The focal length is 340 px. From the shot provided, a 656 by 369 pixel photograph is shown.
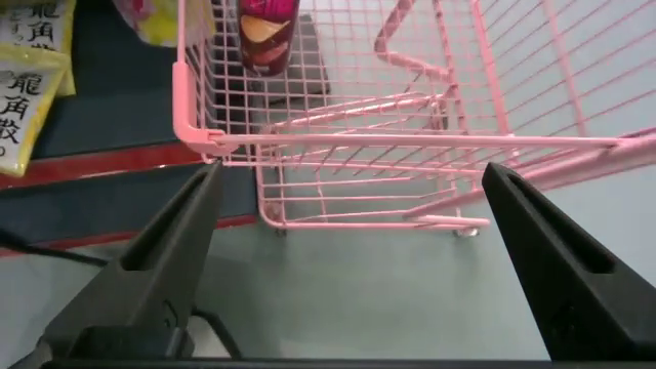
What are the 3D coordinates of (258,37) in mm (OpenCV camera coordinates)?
(-74, -163, 369)

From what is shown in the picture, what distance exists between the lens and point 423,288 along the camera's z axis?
103.1cm

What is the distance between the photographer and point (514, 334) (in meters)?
1.018

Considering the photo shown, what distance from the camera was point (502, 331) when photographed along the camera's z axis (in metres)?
1.019

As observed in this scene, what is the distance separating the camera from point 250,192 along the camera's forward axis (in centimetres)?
89.3

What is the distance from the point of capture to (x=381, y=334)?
99.8 cm

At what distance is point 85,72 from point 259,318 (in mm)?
744

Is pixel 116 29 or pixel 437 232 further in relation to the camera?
pixel 437 232

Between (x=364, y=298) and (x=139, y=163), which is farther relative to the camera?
(x=364, y=298)

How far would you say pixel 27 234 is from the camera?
33.13 inches

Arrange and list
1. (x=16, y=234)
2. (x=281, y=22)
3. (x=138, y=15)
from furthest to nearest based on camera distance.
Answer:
(x=16, y=234)
(x=138, y=15)
(x=281, y=22)

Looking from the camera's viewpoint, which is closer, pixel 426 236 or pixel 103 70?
pixel 103 70

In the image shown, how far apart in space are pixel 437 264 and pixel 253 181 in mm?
610

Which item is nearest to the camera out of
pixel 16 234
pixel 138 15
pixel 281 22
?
pixel 281 22

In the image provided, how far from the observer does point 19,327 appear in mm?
909

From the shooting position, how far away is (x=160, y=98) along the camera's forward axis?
1.721ft

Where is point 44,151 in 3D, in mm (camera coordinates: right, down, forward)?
(-415, -52, 497)

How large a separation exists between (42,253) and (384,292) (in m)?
0.940

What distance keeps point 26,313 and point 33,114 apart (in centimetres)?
73.4

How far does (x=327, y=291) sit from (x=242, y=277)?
25.4 centimetres

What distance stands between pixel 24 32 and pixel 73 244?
0.557 metres

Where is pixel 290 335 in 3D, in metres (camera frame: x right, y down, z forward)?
(-0.105, 0.432, 0.981)

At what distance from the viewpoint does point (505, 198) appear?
0.108m
